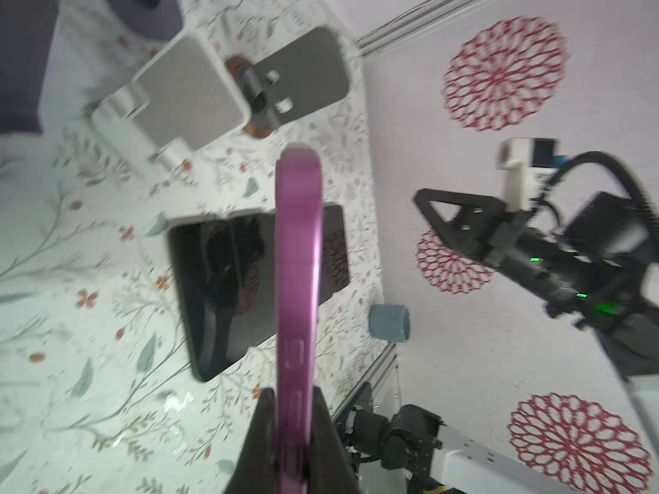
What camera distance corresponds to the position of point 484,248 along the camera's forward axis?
33.5 centimetres

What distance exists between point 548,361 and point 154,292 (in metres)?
0.770

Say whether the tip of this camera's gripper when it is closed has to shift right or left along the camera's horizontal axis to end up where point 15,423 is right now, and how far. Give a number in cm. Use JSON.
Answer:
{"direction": "left", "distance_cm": 17.9}

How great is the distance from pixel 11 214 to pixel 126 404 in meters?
0.152

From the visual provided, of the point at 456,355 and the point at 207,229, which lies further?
the point at 456,355

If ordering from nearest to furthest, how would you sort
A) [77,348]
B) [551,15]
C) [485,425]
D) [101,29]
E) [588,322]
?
[77,348] → [101,29] → [588,322] → [551,15] → [485,425]

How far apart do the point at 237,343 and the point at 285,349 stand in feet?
0.872

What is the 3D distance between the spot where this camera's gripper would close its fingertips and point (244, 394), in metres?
0.261

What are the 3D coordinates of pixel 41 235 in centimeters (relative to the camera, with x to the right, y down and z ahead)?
(-19.3, -0.7, 16.1)

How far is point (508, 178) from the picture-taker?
358mm

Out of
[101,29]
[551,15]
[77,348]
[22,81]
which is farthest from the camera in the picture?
[551,15]

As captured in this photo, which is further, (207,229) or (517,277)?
(517,277)

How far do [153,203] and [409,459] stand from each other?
1.559 ft

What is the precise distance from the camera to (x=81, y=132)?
0.183 meters

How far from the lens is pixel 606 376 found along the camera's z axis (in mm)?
619

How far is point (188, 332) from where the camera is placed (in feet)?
0.811

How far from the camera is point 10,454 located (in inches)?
5.63

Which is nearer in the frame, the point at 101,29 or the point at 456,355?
the point at 101,29

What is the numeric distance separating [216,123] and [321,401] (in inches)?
7.80

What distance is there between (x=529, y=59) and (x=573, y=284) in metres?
0.508

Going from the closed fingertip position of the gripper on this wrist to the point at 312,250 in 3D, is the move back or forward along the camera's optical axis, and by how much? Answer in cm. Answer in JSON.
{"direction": "back", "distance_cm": 3.5}

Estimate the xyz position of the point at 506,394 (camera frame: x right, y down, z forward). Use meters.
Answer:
(0.397, 0.314, 0.696)

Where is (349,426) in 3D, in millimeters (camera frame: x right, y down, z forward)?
(31, 296, 498)

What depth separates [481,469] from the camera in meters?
0.406

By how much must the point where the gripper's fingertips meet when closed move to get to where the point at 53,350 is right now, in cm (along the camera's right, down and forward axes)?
(-17.2, 1.6, 7.0)

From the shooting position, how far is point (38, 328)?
0.157m

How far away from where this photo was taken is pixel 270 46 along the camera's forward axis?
1.280ft
